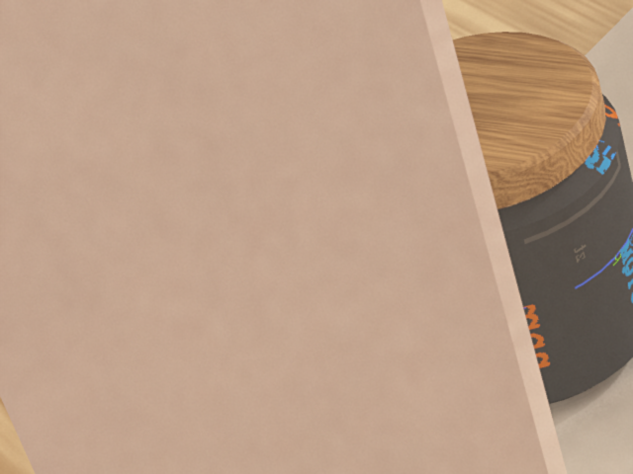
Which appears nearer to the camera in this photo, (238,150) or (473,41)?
(238,150)

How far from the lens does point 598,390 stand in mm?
831

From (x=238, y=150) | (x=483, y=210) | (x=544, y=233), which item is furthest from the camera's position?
(x=544, y=233)

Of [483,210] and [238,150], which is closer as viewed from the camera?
[483,210]

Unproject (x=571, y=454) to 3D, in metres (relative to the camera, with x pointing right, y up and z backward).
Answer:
(0.084, -0.072, -0.811)

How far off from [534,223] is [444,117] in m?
0.248

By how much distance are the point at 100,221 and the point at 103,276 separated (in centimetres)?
2.4

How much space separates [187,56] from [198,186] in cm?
4.6

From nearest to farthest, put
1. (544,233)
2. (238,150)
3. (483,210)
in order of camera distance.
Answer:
(483,210)
(238,150)
(544,233)

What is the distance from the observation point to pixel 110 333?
704 mm

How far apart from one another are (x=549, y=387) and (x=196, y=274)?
206 mm

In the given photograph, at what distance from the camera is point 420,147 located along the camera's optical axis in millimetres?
549

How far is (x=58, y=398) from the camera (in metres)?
0.754

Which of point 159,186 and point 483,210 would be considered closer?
point 483,210

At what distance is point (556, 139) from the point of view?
2.544ft

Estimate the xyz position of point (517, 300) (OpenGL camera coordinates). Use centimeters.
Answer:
(4.7, -1.5, -57.1)

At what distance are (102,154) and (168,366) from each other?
79 millimetres

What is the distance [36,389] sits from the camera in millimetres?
760

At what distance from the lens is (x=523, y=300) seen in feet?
2.612

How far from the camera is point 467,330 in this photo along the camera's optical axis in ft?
1.914

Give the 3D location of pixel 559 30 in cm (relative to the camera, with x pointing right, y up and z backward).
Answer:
(10.0, 8.5, -101.3)

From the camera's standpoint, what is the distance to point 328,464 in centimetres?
66.9

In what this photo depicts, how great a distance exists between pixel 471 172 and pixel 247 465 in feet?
0.601
